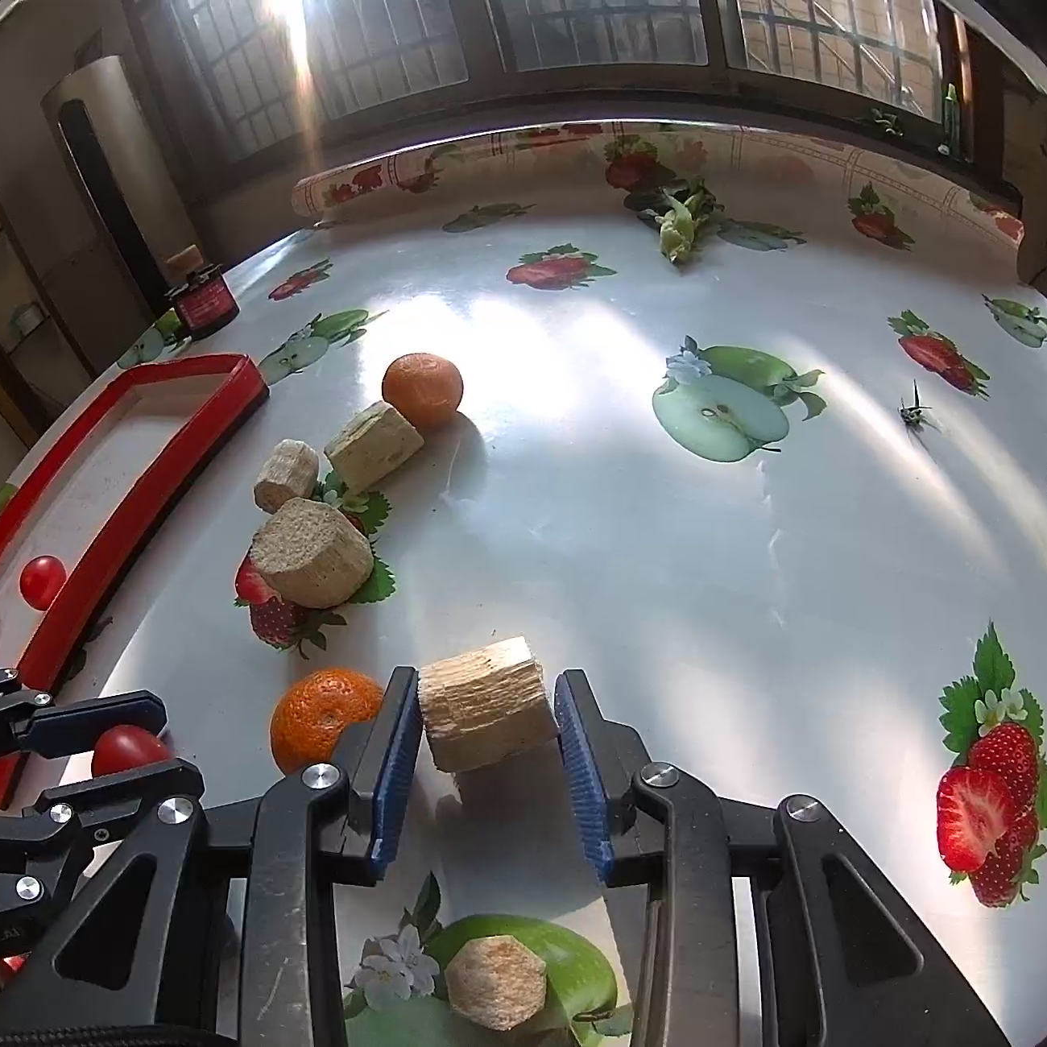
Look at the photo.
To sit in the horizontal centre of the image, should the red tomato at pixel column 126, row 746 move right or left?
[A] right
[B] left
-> A
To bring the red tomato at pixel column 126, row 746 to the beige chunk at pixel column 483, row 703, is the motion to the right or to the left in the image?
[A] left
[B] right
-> B
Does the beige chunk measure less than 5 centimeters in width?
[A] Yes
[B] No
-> A
